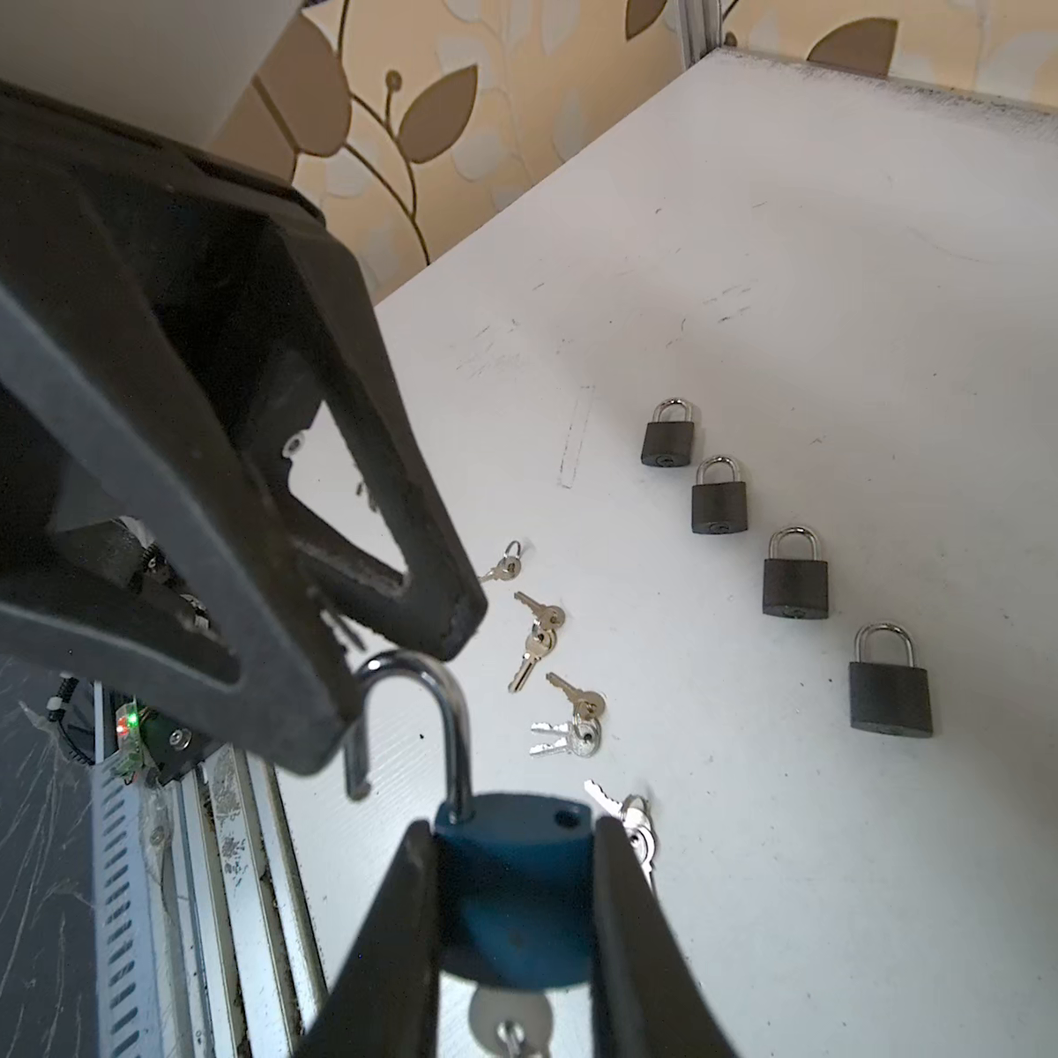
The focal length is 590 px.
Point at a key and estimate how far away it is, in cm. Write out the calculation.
Position in the image: (539, 641)
Edges: (511, 692), (548, 628)
Apparent size = sqrt((548 - 511)^2 + (692 - 628)^2) = 74 px
Actual size: about 4.2 cm
Depth = focal length * actual size / apparent size = 590 * 4.2 / 74 = 33.5 cm
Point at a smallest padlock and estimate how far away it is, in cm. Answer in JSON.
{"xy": [668, 438], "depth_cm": 39.5}
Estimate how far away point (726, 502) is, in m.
0.355
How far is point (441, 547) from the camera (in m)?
0.107
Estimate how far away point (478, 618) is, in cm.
11.0
